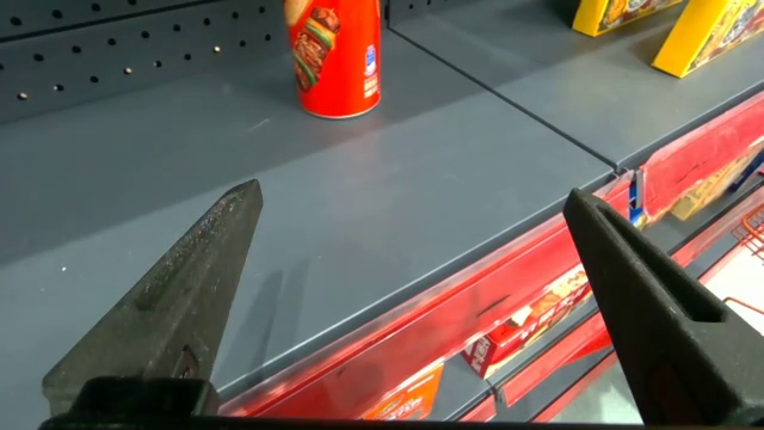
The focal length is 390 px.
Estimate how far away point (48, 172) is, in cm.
28.0
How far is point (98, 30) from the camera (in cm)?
32.0
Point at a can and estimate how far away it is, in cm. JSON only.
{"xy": [336, 30], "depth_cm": 28.1}
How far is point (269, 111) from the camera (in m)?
0.328
